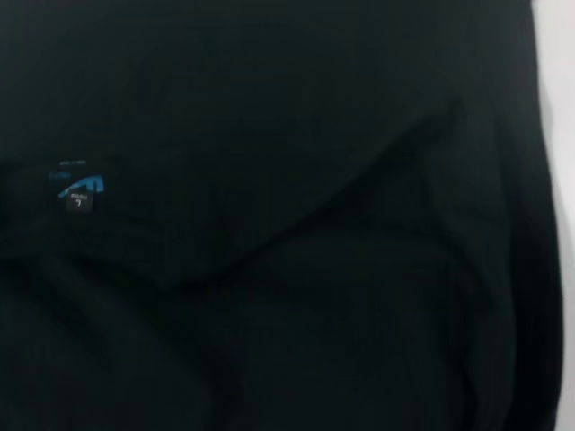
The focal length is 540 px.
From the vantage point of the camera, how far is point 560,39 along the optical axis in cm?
27.2

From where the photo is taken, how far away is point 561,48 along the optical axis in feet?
0.89

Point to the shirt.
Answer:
(314, 250)

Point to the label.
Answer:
(78, 187)
